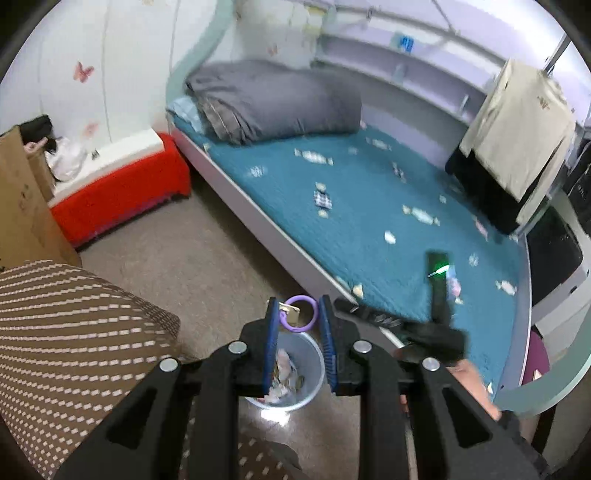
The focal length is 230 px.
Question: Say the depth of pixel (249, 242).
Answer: 1107 mm

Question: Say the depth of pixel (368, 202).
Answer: 767 mm

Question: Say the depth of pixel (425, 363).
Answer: 62 mm

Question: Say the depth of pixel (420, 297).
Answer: 536 mm

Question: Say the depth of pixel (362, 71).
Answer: 1158 mm

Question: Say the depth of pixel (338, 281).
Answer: 554 mm

